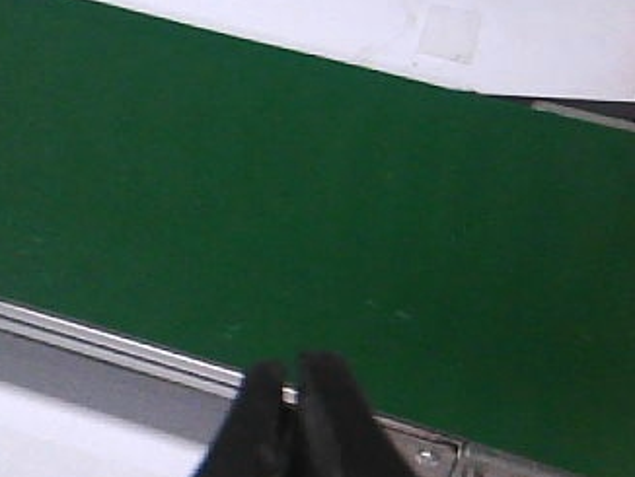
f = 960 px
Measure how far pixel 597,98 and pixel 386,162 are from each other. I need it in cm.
17.4 centimeters

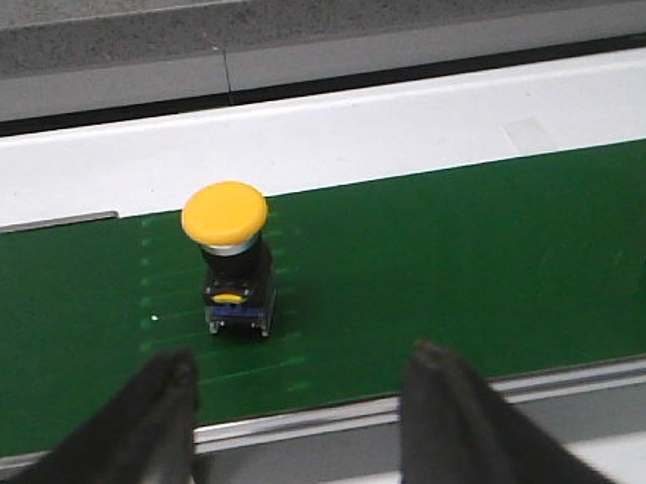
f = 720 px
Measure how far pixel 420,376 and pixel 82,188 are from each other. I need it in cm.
47.9 centimeters

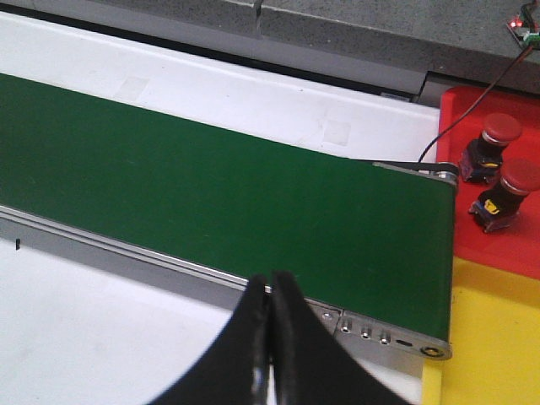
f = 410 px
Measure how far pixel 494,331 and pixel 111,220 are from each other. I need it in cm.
34.3 centimeters

